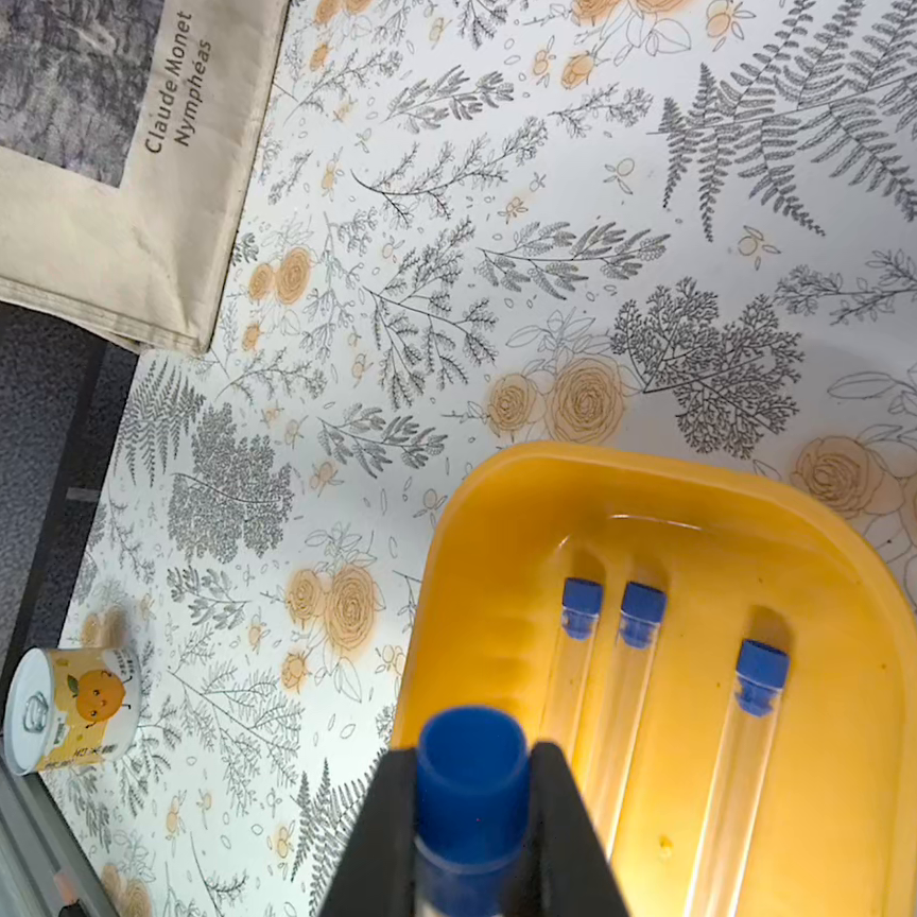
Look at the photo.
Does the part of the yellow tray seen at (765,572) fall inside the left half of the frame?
no
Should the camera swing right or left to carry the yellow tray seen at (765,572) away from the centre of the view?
left
